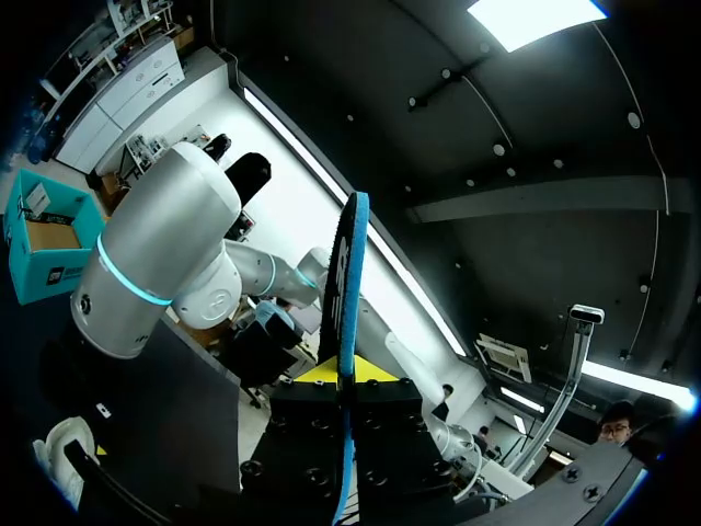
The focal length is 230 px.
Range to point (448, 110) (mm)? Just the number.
1701

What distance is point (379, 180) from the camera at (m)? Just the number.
3.110

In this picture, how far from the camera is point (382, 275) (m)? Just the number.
3.626

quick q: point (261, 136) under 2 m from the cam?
no

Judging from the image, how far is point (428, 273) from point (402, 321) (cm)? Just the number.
94.6

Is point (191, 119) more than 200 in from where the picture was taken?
no

